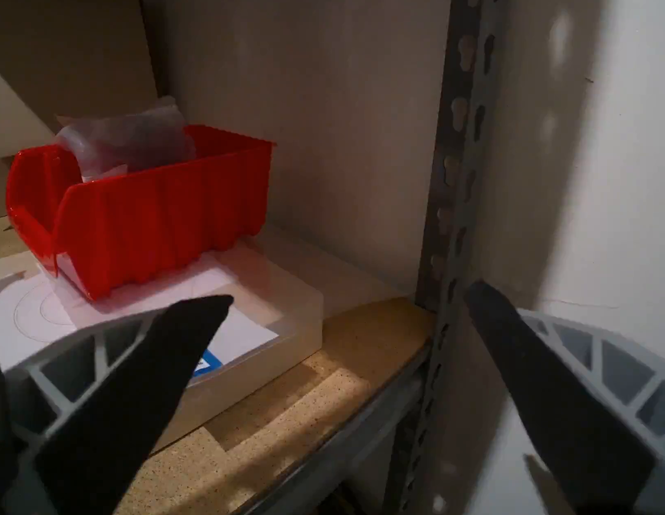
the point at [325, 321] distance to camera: 30.0 centimetres
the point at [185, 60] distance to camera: 44.4 centimetres
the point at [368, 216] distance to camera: 33.6 centimetres
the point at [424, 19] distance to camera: 23.8 centimetres
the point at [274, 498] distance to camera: 19.4 centimetres
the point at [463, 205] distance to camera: 23.7 centimetres
